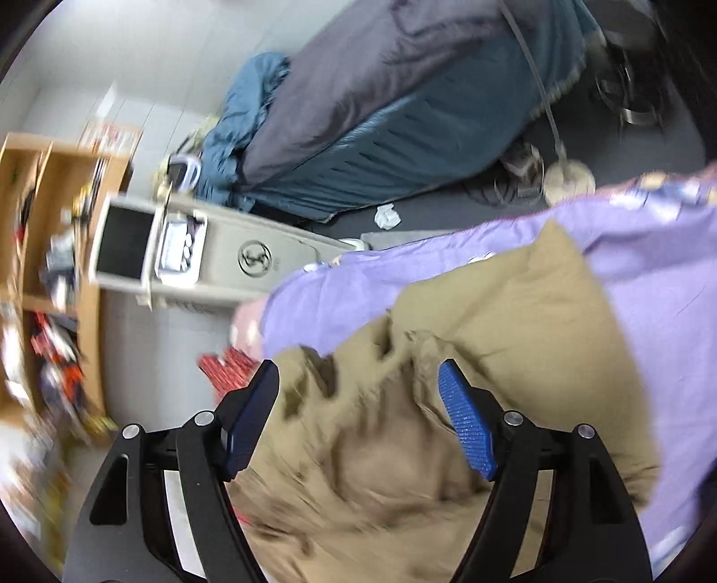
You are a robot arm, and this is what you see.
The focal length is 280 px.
Of the two, the spot at x=177, y=397 and the spot at x=262, y=287, which is closest to the camera?
=> The spot at x=262, y=287.
camera to the spot at x=392, y=414 distance pls
(Unit: cm)
=> Roughly 18.4 cm.
What's the camera depth reading for the spot at x=258, y=92? (Unit: cm)
=> Roughly 100.4 cm.
How far is the spot at x=369, y=302 from where the picture was taken? (Unit: cm)
=> Roughly 39.1 cm.
